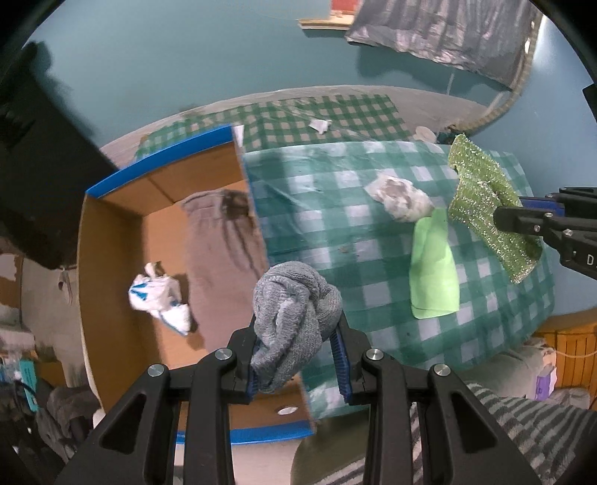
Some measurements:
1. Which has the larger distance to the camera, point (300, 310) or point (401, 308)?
point (401, 308)
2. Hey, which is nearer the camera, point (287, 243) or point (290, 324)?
point (290, 324)
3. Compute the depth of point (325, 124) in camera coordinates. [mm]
754mm
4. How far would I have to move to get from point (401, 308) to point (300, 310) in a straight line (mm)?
236mm
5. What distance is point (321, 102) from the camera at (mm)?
786mm
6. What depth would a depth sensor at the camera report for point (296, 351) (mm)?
78mm
